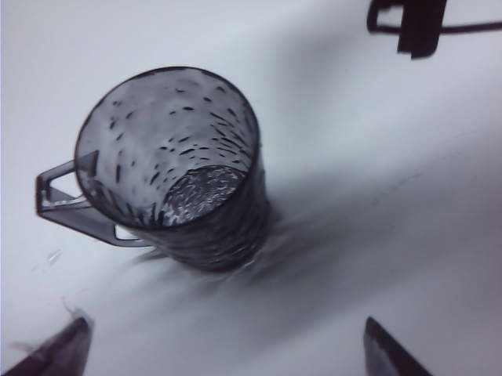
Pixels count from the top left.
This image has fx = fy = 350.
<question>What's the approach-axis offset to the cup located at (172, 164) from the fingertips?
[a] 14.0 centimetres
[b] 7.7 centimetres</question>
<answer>[a]</answer>
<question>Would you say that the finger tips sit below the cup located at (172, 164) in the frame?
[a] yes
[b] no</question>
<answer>[a]</answer>
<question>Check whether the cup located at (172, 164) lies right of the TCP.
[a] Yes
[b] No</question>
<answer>[b]</answer>
